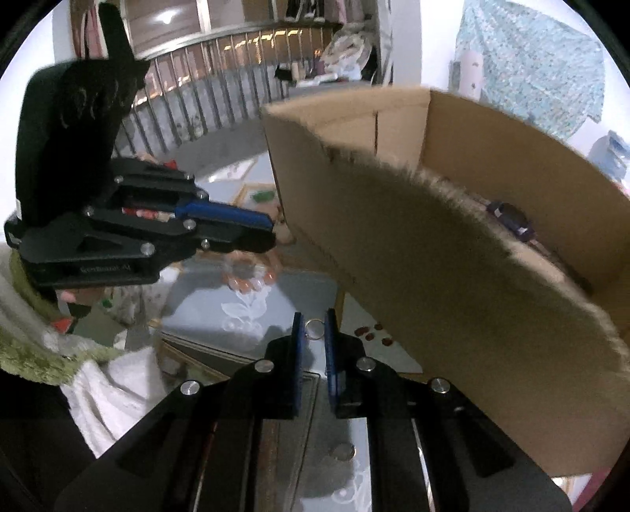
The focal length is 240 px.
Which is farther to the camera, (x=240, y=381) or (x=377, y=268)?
(x=377, y=268)

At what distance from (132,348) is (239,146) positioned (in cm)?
177.8

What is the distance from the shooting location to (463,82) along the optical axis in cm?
124.3

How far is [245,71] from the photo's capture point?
1.806m

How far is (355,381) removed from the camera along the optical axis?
0.252 feet

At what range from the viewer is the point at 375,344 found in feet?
0.526

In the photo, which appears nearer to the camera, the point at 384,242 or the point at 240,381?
the point at 240,381

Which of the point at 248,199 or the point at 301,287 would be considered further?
the point at 248,199

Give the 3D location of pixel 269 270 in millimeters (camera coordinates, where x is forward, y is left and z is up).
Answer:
(212, 39, -8)

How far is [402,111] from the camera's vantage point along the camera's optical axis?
208mm

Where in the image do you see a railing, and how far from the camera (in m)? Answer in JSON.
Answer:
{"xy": [221, 102], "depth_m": 1.913}

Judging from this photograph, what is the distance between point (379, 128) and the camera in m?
0.208

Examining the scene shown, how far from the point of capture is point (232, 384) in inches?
2.72

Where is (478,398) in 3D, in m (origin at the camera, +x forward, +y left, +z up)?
(0.098, -0.095, -0.079)

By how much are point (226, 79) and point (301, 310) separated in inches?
101.05

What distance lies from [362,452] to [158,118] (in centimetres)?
257.8

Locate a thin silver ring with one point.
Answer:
[314,329]

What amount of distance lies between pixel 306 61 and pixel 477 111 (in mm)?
2714

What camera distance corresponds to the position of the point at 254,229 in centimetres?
15.0
